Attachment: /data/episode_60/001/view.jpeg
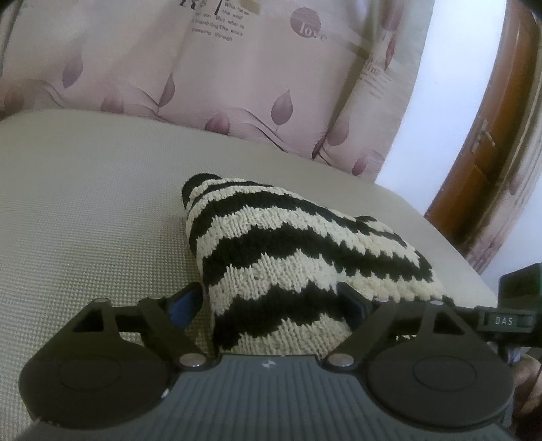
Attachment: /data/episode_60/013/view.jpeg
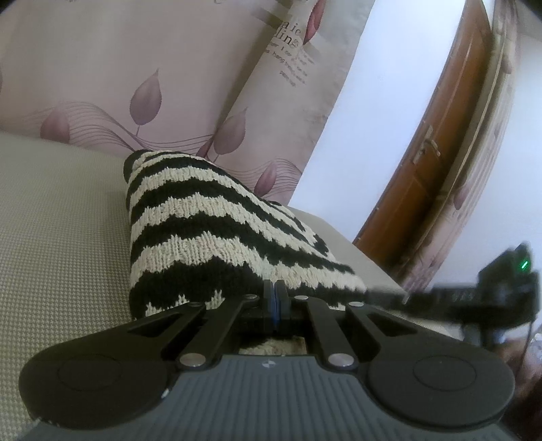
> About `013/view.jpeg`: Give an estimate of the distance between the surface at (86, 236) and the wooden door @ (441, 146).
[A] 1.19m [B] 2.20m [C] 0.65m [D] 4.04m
A
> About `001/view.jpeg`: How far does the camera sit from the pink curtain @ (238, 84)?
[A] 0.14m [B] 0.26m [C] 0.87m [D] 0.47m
D
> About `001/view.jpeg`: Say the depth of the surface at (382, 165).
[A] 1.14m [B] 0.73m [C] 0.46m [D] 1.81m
B
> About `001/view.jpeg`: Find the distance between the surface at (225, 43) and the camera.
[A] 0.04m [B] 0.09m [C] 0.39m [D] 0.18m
C
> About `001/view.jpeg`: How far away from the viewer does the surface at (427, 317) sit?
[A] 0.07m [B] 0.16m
A
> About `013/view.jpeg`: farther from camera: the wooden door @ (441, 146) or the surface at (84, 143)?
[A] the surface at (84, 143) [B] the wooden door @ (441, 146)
B
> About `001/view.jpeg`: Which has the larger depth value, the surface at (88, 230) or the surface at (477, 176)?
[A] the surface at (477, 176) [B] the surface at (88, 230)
A
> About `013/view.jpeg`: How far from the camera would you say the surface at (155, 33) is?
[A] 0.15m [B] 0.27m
B
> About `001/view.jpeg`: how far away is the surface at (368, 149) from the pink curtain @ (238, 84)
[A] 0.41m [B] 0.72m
A
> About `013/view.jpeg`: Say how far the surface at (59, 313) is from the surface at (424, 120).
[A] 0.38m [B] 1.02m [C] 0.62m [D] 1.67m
B
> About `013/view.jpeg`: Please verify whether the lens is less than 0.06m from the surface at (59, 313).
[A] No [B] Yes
A
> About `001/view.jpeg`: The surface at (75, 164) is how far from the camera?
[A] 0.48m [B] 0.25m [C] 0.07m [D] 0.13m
B
